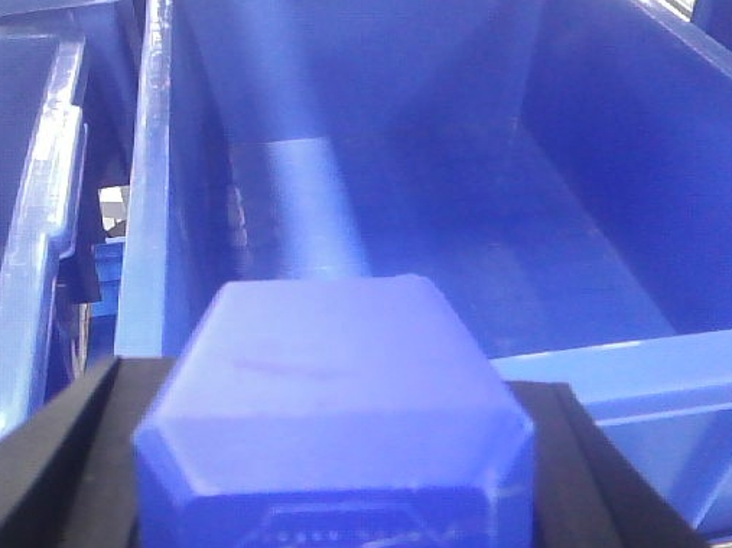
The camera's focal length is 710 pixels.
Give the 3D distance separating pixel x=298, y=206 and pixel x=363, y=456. 0.533 meters
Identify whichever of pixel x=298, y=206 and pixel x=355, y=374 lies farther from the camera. Pixel x=298, y=206
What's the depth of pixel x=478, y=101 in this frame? 0.683 meters
